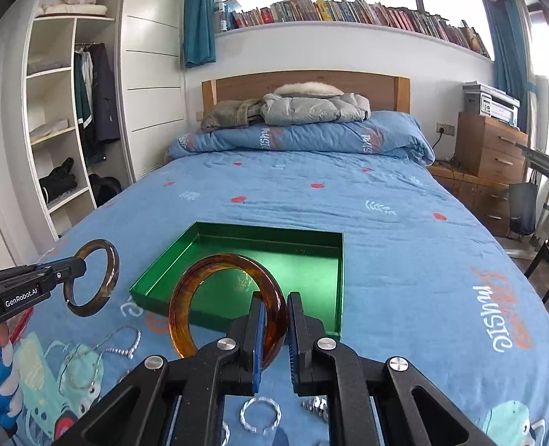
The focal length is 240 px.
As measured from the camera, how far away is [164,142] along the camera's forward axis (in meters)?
1.612

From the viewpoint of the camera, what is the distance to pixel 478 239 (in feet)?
1.390

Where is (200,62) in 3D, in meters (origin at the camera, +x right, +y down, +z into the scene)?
(-0.581, -1.272, 1.466)

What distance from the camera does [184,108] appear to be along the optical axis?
70.31 inches

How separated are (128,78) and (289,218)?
147.5cm

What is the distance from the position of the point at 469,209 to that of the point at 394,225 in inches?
50.17

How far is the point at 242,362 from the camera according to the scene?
6.6cm

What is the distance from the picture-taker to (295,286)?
0.343 meters

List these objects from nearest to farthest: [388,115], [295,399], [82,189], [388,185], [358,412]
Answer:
[358,412] → [295,399] → [388,185] → [82,189] → [388,115]

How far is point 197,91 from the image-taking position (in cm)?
169.7

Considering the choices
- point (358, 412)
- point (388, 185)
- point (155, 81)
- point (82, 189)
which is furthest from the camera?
point (155, 81)

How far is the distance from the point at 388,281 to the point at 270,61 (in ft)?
5.692

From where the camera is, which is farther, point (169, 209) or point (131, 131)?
point (131, 131)

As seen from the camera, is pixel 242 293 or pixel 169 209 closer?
pixel 242 293

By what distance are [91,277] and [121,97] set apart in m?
1.310

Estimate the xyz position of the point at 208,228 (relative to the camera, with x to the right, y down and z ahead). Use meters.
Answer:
(-0.137, 0.011, 0.474)

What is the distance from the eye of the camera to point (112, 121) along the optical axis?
1112 mm

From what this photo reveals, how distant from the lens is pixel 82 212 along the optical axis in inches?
45.31

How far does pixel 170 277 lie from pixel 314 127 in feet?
3.534

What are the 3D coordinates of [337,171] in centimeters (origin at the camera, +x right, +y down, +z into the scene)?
(24.2, -20.0, 86.6)

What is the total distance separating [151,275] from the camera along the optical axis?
34.3cm

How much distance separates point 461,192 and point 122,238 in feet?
5.760

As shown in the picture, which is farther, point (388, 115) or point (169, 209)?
point (388, 115)
